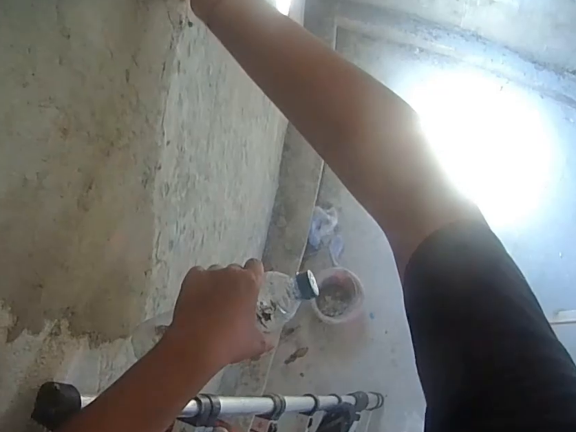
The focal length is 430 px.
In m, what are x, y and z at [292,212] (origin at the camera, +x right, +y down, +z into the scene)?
(0.023, -0.016, 2.156)

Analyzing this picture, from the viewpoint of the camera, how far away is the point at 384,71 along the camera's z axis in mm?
2652

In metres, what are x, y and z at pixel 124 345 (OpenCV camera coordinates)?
(-0.214, 0.177, 0.521)

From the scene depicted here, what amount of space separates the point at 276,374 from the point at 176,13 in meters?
1.829

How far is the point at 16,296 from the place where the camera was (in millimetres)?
262

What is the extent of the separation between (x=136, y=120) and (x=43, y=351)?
252 millimetres

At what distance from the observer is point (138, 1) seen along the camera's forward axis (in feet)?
1.181

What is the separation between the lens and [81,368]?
1.344 ft

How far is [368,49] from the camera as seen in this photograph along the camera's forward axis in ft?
8.538

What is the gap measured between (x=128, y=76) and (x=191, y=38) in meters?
0.194

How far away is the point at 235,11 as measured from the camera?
13.15 inches

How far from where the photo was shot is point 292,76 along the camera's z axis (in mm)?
350

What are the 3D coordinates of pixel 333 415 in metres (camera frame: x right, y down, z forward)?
(0.178, 0.604, 1.226)

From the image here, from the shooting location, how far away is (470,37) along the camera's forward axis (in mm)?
2393

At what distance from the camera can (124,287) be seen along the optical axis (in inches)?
18.92

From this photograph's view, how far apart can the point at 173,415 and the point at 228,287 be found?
12.9 centimetres
